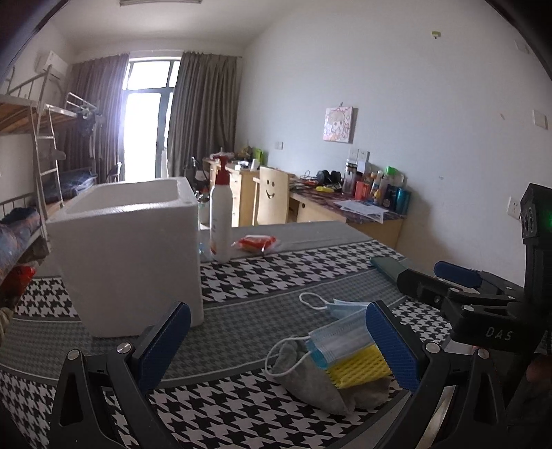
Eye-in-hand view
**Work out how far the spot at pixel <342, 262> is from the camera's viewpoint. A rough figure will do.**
It's about 47 cm away.

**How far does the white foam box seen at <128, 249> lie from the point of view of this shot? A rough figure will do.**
It's roughly 17 cm from the lens.

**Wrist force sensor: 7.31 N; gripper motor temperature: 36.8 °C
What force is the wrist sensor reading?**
7.31 N

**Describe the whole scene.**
A gripper reaches over a table with a black and white patterned cover, where a white box, a pump bottle and a small pile with a face mask and yellow and grey cloth-like items are sitting. Behind it is a room with a bunk bed on the left, a cluttered desk and chair on the right, and a bright window or glass door between dark curtains.

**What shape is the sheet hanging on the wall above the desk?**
It is roughly rectangular.

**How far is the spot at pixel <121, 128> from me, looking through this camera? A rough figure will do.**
246 cm or so.

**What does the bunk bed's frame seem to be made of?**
The bunk bed's frame seems to be made of metal.

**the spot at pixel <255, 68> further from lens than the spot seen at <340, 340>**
Yes

